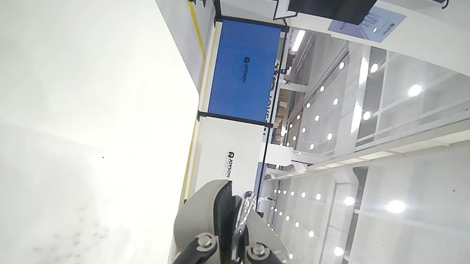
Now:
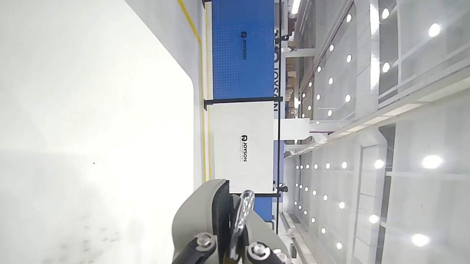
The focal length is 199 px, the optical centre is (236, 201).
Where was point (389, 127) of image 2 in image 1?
[362, 169]
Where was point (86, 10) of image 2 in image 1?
[127, 12]
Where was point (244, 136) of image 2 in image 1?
[231, 153]
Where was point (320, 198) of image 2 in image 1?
[292, 223]
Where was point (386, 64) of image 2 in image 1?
[368, 113]
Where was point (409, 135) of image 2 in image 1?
[379, 180]
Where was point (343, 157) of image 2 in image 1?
[318, 189]
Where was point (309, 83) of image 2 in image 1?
[297, 116]
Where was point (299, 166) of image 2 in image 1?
[277, 190]
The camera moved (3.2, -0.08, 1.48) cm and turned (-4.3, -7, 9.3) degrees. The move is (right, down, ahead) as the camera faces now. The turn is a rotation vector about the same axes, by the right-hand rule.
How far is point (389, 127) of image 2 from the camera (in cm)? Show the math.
In image 1: (362, 169)
Lens distortion: too large to triangulate
Estimated depth ≈ 719.0 cm
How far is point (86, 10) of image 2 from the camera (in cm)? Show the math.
In image 1: (127, 12)
Lens distortion: too large to triangulate
Estimated depth ≈ 20.0 cm
